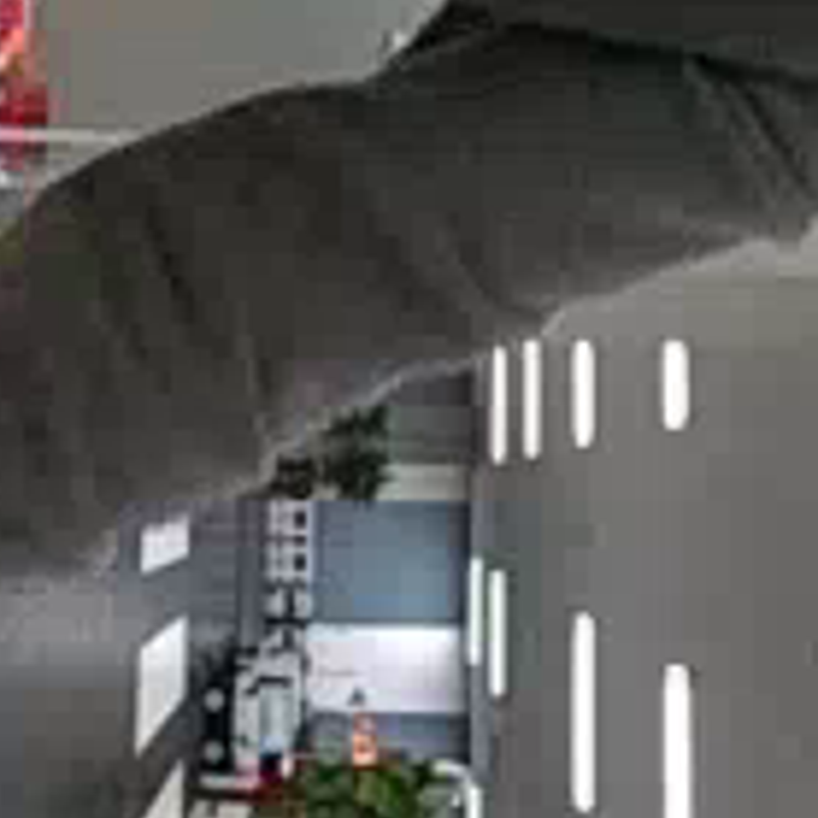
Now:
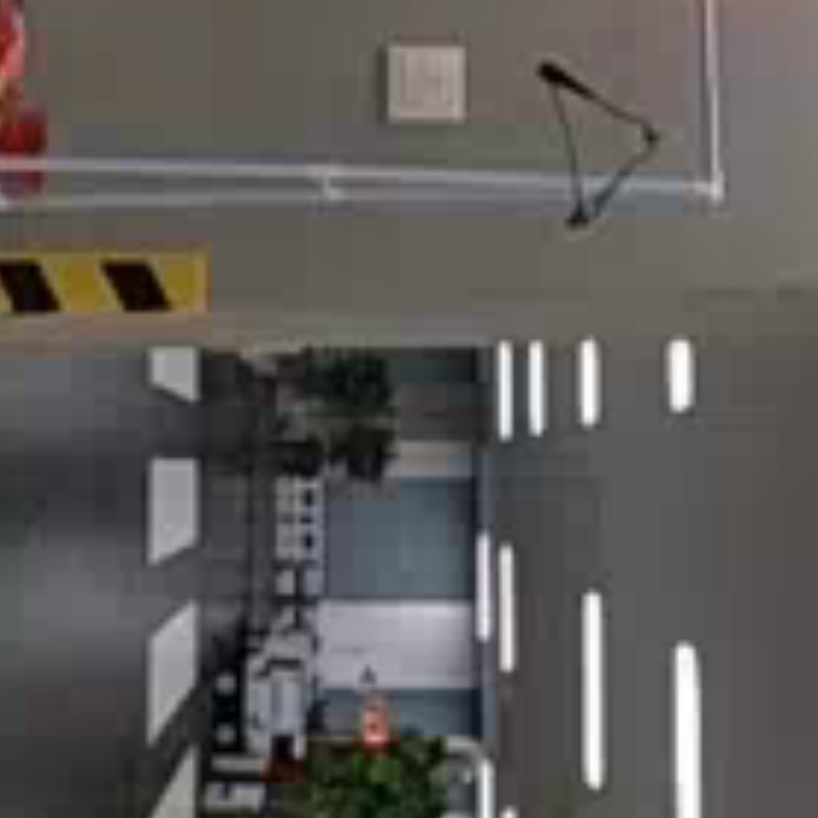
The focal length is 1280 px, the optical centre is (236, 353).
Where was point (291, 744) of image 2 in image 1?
[278, 762]
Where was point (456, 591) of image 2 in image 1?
[446, 615]
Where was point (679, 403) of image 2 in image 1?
[673, 420]
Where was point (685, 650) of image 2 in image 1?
[677, 671]
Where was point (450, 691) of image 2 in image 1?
[439, 716]
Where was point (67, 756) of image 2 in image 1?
[54, 763]
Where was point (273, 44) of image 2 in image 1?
[278, 30]
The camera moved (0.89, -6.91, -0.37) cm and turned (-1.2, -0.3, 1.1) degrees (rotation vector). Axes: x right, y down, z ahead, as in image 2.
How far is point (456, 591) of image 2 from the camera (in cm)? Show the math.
Match in image 1: (446, 615)
Lens distortion: small
Corrected for the turn = (446, 615) rotated by (1.2, 0.3, -1.1) degrees = (457, 583)
Shift in y = 583 - 591 = -8 px, too small to triangulate
Depth by eye ≈ 1117.3 cm
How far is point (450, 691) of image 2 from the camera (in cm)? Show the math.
Match in image 1: (439, 716)
Lens distortion: small
Corrected for the turn = (439, 716) rotated by (1.2, 0.3, -1.1) degrees = (451, 684)
Shift in y = 684 - 691 = -7 px, too small to triangulate
Depth by eye ≈ 1097.4 cm
